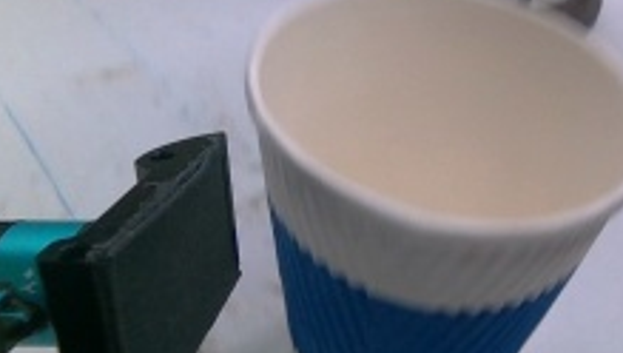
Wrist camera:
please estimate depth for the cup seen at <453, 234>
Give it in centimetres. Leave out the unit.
9.7
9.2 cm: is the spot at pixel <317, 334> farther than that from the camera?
yes
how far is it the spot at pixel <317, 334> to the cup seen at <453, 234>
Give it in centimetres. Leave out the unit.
5.4
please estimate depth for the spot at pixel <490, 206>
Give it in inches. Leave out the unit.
6.0
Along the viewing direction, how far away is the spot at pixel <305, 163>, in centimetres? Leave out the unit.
10.4
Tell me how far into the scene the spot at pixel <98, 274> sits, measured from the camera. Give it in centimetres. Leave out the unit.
6.8
